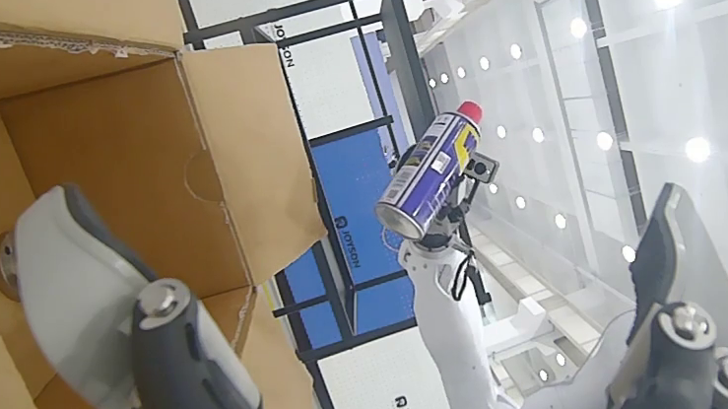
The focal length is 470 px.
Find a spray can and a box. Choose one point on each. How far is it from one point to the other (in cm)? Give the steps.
Spray can: at (425, 176), depth ≈ 55.1 cm
Box: at (57, 29), depth ≈ 20.1 cm
Gap across the image ≈ 17.4 cm
Depth gap = 55.1 − 20.1 = 35.0 cm
Distance = √(gap across the image² + depth gap²) = √(17.4² + 35.0²) = 39.1 cm
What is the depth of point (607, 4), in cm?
588.9
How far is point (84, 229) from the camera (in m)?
0.092
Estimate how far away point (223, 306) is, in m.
0.417
